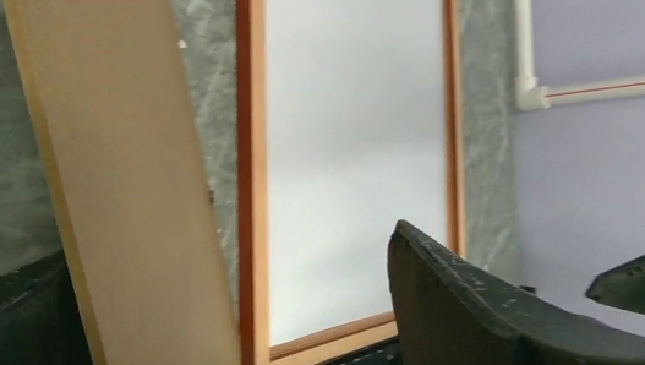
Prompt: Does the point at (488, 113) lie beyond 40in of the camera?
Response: No.

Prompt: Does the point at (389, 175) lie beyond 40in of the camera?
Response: No.

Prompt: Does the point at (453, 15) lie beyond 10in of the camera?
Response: Yes.

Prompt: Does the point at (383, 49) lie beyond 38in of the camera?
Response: No.

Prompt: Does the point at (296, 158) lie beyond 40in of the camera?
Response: No.

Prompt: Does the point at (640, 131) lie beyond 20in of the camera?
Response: Yes.

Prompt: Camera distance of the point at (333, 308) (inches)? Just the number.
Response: 19.4

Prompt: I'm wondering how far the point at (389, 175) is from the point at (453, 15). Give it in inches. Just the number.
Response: 9.4

